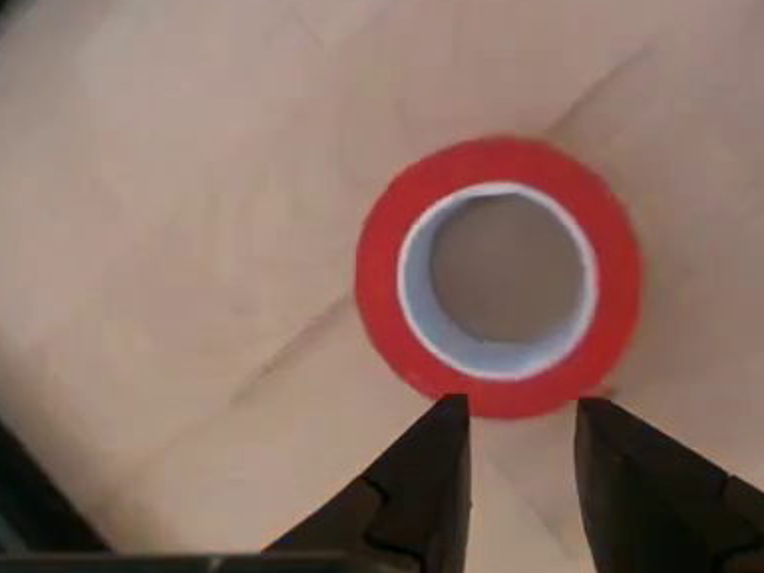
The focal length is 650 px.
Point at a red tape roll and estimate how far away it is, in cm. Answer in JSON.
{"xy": [520, 379], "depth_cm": 14.1}
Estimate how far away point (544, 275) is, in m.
0.158
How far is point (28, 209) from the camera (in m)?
0.182
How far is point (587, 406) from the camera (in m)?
0.100
